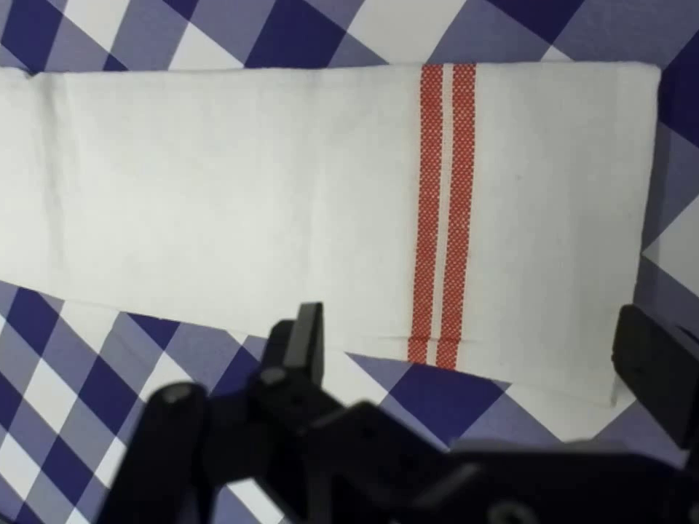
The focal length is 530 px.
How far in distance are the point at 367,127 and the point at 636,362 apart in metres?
0.157

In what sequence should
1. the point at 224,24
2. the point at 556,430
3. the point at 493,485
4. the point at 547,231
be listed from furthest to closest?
the point at 224,24, the point at 556,430, the point at 547,231, the point at 493,485

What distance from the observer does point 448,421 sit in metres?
0.271

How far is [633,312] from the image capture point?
15.1cm

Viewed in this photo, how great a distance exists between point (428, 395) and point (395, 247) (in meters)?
0.079

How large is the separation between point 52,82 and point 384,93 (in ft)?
0.710

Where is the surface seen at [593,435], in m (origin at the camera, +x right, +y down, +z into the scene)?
(0.113, 0.080, 0.243)

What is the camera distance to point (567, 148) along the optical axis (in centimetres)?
21.8

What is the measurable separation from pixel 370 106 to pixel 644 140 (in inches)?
4.60

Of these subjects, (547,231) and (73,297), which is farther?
(73,297)

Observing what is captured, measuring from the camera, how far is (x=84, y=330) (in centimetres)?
37.0

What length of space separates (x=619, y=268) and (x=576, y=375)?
0.052 meters

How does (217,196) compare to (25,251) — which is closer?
(217,196)

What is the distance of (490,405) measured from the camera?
0.260m

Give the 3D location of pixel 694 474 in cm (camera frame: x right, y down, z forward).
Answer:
(5.2, 3.2, 8.0)

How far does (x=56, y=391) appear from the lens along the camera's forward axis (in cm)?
39.7

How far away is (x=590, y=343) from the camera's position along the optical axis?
23.0cm

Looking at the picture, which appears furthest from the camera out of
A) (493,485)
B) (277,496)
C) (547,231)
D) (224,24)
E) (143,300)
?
(143,300)

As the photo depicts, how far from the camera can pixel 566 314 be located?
0.232m

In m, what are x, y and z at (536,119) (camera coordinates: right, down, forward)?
(0.078, -0.059, 0.221)

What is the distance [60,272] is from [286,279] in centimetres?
17.4

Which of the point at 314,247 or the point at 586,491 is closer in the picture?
the point at 586,491

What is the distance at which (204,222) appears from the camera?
0.998 feet
